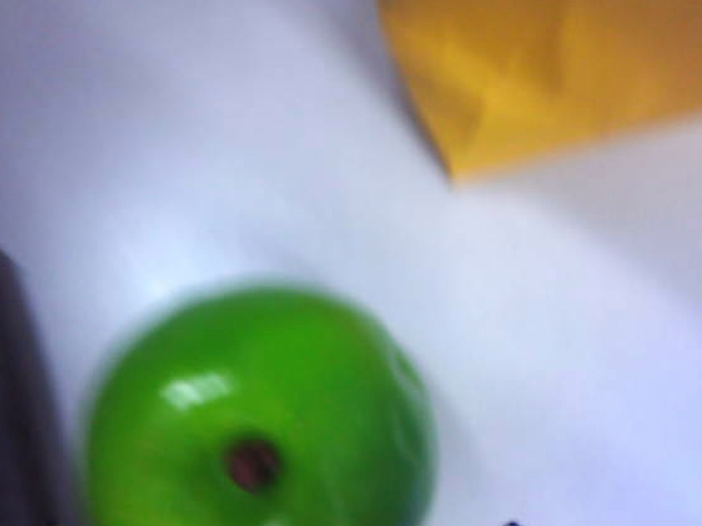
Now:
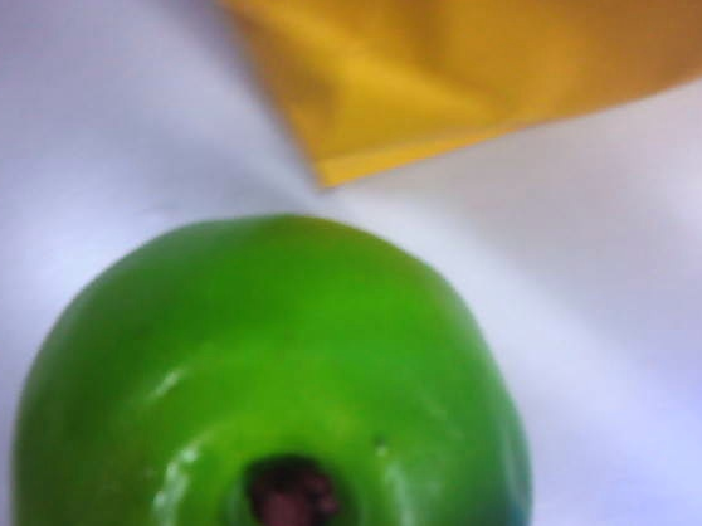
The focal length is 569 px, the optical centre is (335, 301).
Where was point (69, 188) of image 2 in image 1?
[266, 164]
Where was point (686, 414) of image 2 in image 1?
out of view
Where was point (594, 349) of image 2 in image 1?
[683, 304]
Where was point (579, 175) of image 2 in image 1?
[673, 160]
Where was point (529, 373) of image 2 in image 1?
[625, 321]
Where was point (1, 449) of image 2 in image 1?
hidden
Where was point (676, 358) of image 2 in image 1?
out of view
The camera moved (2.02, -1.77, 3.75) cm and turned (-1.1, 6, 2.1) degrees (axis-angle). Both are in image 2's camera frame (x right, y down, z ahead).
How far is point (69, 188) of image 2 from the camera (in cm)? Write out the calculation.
In image 1: (266, 164)
Lens distortion: small
Corrected for the turn = (266, 164) rotated by (1.1, -6, -2.1) degrees = (199, 153)
Parallax in x = 199 - 69 = 130 px
Pixels from centre = 199 - 335 = -136 px
Depth = (focal length * move right - pixels from centre * move ahead) / parallax = (569 * 2.02 - (-136) * 3.75) / 130 = (1149.38 - (-510)) / 130 = 1659.38 / 130 = 12.8 cm
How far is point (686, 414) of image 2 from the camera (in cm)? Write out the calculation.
In image 1: out of view, so can't triangulate
Depth by eye ~ 14.5 cm
